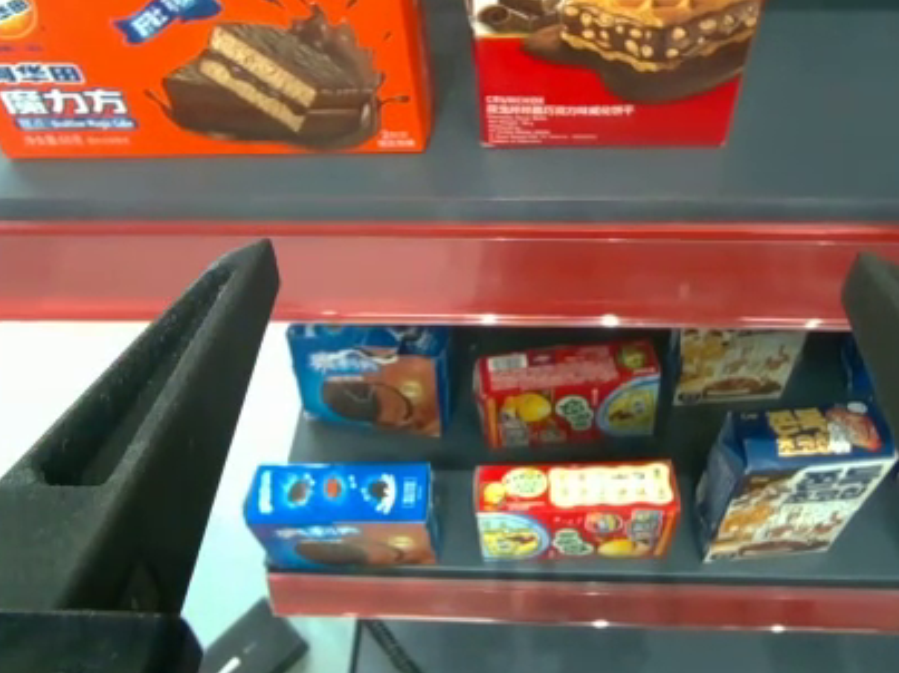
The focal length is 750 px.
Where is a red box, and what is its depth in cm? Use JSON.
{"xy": [558, 509], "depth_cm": 52.3}
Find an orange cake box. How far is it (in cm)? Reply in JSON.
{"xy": [141, 30], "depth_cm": 24.9}
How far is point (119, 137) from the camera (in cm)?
28.5
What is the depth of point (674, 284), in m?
0.27
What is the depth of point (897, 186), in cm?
27.3
